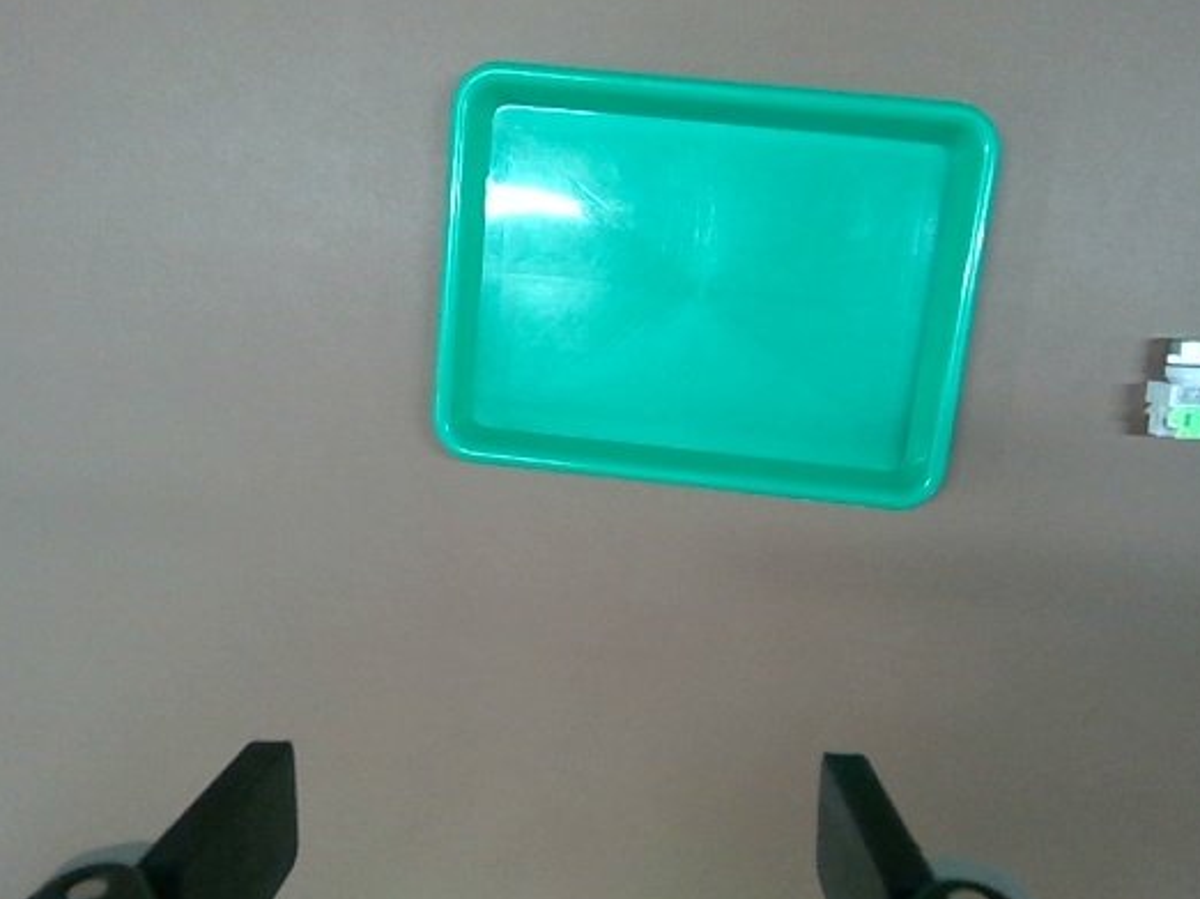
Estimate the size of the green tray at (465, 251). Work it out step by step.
Actual size ~ 33.9 cm
Edges: (443, 252), (974, 311)
Size in pixels = sqrt((974 - 443)**2 + (311 - 252)**2) = 534 px
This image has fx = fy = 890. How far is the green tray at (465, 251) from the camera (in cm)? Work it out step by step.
Distance = focal length * actual size / size in pixels = 890 * 33.9 / 534 = 56.5 cm
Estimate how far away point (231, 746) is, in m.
0.680
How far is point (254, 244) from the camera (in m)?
0.603
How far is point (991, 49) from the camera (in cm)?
54.8
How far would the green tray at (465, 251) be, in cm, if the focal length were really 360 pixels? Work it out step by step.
Distance = focal length * actual size / size in pixels = 360 * 33.9 / 534 = 22.9 cm
